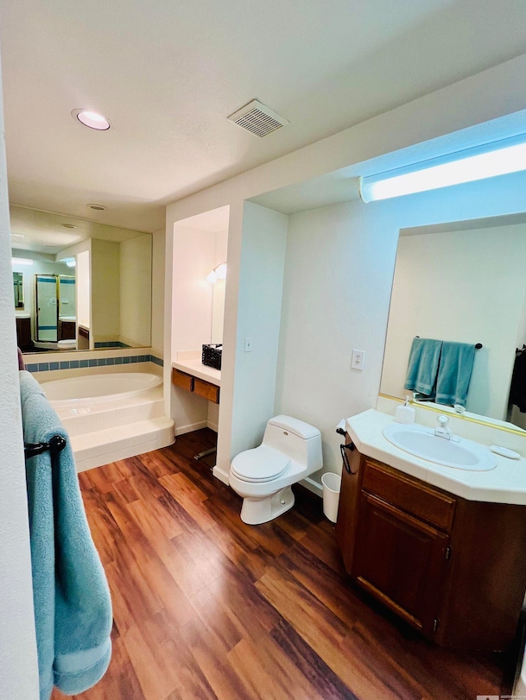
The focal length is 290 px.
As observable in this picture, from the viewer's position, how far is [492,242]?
1.45 metres

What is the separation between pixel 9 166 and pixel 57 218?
120cm

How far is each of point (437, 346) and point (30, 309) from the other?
3944 millimetres

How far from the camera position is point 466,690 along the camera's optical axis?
3.94 feet

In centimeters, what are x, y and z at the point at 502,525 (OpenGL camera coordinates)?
(92, -68, -114)

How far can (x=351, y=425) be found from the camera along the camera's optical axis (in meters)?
1.61

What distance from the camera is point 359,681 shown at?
3.97 ft

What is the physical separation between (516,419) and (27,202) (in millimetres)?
4225

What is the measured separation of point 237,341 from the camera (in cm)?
215

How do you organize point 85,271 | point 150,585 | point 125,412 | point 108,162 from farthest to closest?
1. point 85,271
2. point 125,412
3. point 108,162
4. point 150,585

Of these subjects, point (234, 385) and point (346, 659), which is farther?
point (234, 385)

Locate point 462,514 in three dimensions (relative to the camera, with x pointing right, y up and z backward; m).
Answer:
(0.78, -0.65, -1.16)

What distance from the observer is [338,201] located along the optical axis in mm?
1953

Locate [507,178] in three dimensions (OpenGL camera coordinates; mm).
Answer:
(1162, 820, -1371)

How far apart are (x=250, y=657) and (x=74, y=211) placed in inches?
150

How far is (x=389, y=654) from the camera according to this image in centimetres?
131

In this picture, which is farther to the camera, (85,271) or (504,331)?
(85,271)

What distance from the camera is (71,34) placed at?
0.98m

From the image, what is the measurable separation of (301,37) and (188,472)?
2.72 m

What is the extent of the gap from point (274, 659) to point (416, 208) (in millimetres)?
2314

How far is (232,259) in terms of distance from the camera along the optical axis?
210cm

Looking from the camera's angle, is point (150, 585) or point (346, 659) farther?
point (150, 585)

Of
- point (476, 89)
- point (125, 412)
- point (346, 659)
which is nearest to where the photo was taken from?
point (476, 89)
